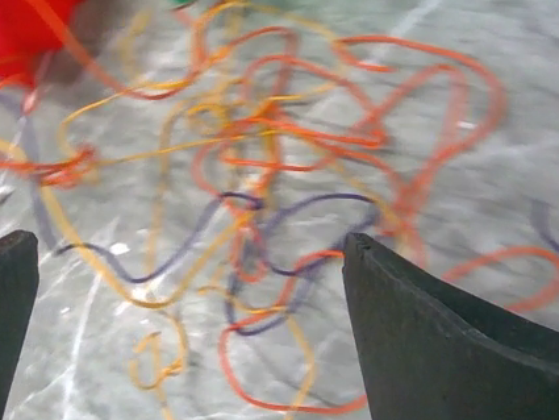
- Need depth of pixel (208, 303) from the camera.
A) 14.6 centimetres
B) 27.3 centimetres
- B
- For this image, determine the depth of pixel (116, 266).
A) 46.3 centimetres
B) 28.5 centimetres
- B
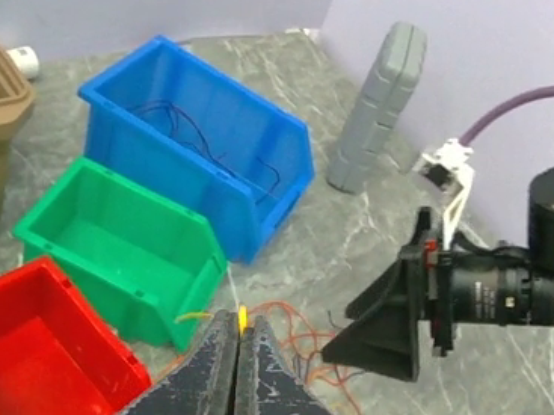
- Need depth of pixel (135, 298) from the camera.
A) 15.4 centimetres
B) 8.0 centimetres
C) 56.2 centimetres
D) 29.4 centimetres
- C
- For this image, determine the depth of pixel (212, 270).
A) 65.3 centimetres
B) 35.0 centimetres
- A
